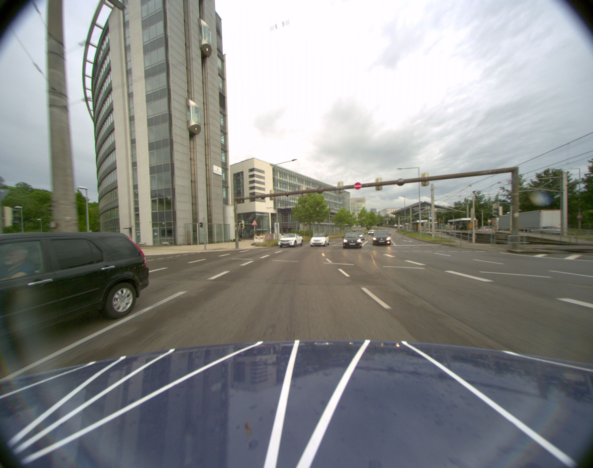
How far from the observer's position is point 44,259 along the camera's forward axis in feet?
9.96

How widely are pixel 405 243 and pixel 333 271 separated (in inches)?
664

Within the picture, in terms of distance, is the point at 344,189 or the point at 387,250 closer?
the point at 387,250

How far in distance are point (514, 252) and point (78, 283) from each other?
726 inches

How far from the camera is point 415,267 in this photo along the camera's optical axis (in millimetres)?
8997

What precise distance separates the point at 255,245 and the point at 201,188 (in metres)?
14.0

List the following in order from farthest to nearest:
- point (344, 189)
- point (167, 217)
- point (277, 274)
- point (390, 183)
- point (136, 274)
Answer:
point (167, 217), point (344, 189), point (390, 183), point (277, 274), point (136, 274)

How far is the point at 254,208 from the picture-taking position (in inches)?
2383

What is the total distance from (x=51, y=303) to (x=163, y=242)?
34.3 m

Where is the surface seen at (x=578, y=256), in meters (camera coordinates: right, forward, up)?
(14.77, 10.95, -1.04)

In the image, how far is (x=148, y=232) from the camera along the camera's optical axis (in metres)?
31.1

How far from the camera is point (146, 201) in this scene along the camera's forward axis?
3087 cm

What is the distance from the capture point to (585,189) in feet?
112

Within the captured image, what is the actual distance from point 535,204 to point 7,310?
218ft

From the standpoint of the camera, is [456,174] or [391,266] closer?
[391,266]

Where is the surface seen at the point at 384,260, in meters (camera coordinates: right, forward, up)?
(4.67, 11.17, -1.32)

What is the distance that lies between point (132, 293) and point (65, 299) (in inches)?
53.6

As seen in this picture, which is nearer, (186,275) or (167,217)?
(186,275)

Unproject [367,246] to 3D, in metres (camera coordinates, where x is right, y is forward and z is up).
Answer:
(7.04, 20.94, -0.99)

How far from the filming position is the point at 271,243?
2513 centimetres

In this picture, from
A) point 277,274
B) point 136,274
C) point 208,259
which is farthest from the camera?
point 208,259

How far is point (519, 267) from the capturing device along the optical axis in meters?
8.28

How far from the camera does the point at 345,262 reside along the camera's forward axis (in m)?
10.9
